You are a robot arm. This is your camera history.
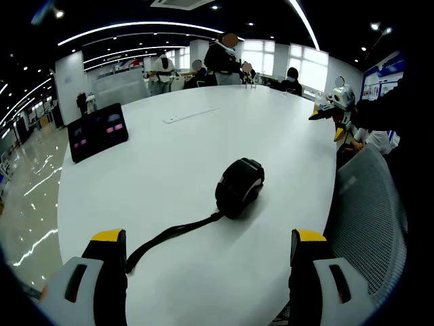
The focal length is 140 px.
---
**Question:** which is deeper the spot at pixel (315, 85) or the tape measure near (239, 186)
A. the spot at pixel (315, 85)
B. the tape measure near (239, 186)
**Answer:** A.

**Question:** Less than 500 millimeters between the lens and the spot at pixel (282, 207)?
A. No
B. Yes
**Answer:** B.

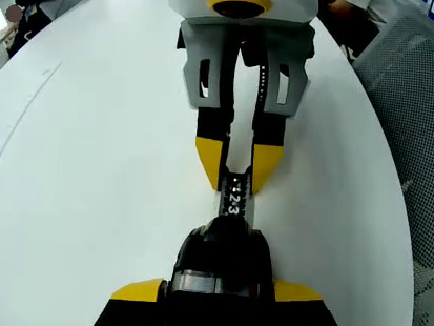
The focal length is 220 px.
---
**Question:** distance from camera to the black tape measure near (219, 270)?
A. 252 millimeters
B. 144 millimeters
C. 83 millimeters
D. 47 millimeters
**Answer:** C.

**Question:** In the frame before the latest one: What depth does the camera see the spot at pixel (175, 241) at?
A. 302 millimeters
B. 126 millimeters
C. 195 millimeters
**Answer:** C.

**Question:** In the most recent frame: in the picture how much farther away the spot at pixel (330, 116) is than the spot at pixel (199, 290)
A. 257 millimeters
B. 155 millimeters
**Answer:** B.

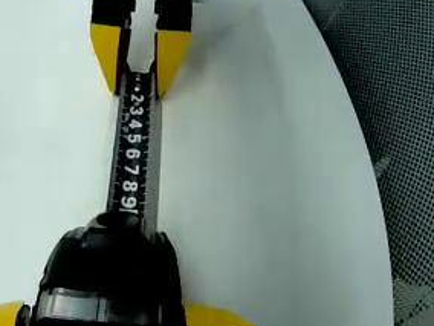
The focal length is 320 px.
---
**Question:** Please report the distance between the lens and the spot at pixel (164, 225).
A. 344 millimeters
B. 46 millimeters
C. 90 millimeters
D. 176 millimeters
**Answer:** D.

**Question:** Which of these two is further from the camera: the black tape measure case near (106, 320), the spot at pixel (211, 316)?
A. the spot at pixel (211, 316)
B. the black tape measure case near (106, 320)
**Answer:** A.

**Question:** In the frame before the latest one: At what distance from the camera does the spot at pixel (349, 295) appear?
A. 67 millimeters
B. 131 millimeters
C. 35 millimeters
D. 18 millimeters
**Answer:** B.

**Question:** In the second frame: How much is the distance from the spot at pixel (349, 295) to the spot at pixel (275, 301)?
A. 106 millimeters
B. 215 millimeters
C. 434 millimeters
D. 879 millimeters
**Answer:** A.

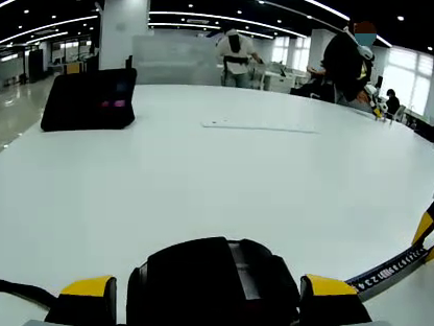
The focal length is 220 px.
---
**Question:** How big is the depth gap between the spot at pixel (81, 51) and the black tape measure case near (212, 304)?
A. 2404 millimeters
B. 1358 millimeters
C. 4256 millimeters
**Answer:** C.

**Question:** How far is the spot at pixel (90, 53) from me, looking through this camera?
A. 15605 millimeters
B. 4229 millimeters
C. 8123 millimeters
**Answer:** B.

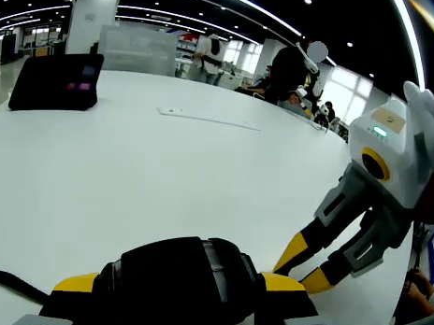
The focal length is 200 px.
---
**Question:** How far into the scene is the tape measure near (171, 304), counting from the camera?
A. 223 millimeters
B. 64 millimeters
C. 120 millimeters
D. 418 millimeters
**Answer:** B.

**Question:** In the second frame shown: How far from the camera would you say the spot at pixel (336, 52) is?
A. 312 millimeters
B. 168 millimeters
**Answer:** A.

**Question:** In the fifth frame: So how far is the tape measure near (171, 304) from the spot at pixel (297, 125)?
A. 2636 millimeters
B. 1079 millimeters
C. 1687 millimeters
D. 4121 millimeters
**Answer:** B.

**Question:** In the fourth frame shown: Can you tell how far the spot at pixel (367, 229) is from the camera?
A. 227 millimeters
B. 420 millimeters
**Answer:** A.

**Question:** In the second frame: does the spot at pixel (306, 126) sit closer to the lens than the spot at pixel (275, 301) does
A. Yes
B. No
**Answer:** B.

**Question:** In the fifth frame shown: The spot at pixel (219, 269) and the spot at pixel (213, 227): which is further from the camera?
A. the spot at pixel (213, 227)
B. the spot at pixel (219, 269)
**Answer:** A.

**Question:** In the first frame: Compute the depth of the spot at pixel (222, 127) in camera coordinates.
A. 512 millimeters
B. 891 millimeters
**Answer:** A.

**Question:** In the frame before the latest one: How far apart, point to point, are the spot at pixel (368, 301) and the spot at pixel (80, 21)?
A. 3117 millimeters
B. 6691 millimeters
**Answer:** B.

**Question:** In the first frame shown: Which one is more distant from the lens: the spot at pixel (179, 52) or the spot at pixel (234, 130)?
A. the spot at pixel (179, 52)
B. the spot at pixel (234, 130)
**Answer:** A.

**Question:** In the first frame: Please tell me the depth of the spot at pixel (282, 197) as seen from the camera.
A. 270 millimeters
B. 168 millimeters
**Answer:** A.

